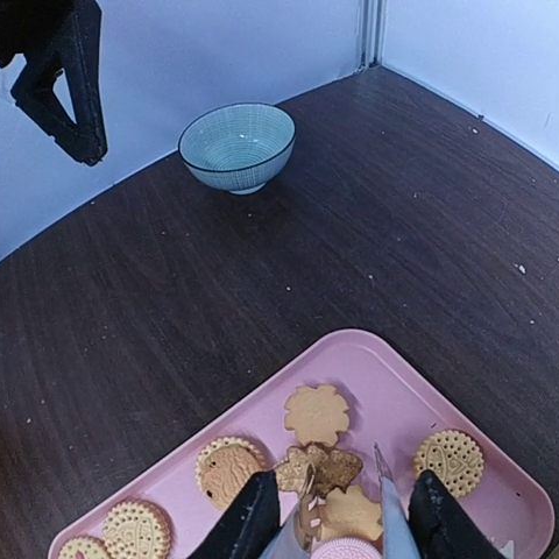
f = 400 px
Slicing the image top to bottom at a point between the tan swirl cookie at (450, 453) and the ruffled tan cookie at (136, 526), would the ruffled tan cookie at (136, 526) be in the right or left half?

left

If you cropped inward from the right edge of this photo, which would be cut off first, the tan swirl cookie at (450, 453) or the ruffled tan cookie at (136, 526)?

the tan swirl cookie

